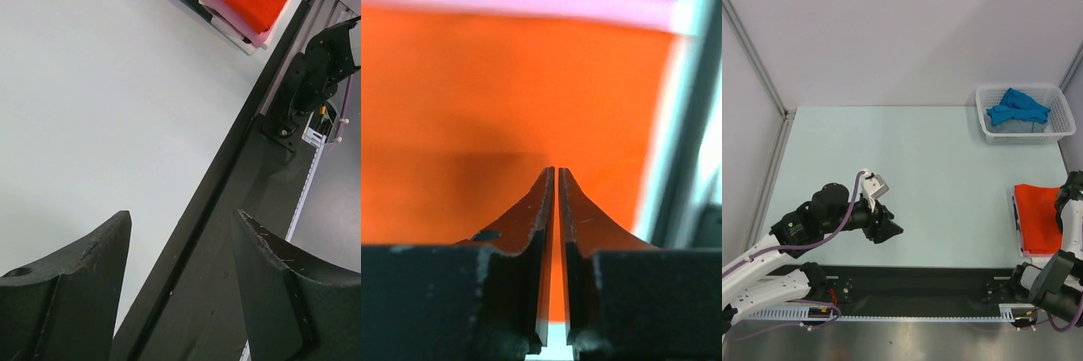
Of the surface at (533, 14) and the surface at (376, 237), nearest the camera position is the surface at (533, 14).
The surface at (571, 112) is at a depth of eighteen centimetres.
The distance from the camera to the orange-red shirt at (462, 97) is eighteen centimetres.
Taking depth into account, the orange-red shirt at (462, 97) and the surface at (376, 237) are twelve centimetres apart.
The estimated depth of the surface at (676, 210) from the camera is twenty-five centimetres.
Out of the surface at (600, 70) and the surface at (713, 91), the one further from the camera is the surface at (713, 91).
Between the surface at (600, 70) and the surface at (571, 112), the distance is three centimetres.
